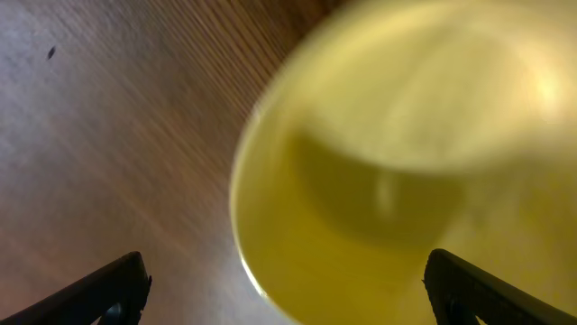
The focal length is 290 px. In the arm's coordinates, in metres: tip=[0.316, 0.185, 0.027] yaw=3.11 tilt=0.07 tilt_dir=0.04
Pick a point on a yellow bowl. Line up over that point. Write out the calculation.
Yellow bowl: pixel (345, 212)
Where the gripper would land: (289, 239)
Offset right in the image ≈ 0.022 m
Offset up in the image ≈ -0.002 m
Image right, in the arm's axes = (cos(yaw), sin(yaw)) = (cos(3.11), sin(3.11)) = (-1.000, 0.032)
Image up, in the arm's axes = (-sin(yaw), cos(yaw)) = (-0.032, -1.000)
Move = offset right × image right + offset up × image up = 0.022 × (-1.000, 0.032) + (-0.002) × (-0.032, -1.000) = (-0.022, 0.003) m
Goal = tip + move = (0.316, 0.185) + (-0.022, 0.003) = (0.294, 0.188) m
Distance to move = √((-0.022)² + 0.003²) = 0.022 m
Lined up before the move (within 0.02 m)? 0.022 ≥ 0.02, so no
